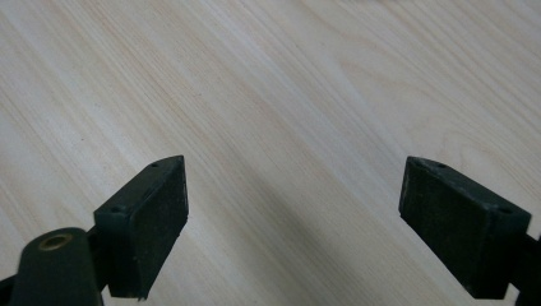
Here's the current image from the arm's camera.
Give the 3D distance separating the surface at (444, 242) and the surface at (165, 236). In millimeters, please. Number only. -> 80
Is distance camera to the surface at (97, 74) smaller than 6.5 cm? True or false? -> false
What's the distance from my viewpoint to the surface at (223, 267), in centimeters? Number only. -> 14.3
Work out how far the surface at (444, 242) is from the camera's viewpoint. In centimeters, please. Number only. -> 7.8
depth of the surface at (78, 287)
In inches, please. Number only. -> 1.9
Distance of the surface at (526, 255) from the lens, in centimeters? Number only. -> 6.3
